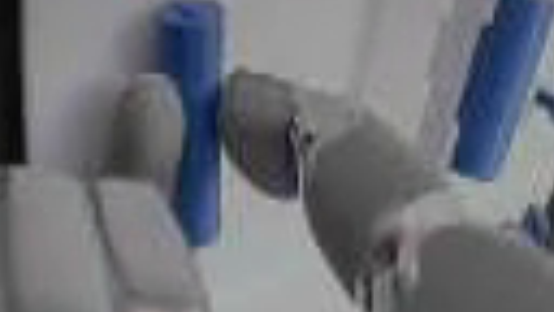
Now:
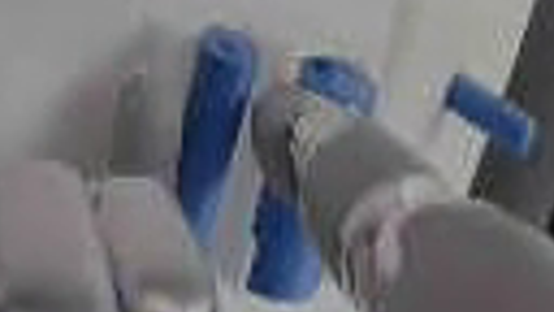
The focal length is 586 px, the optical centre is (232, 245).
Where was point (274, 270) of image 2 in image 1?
[471, 145]
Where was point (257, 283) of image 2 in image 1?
[455, 158]
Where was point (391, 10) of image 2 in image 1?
out of view
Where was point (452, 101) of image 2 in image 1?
out of view
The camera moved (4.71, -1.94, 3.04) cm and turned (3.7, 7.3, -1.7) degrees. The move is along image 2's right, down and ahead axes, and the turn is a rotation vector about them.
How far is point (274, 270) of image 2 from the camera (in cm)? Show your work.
In image 1: (471, 145)
Lens distortion: too large to triangulate
Estimated depth ≈ 17.9 cm
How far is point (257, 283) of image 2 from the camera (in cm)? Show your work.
In image 1: (455, 158)
Lens distortion: too large to triangulate
Estimated depth ≈ 18.3 cm
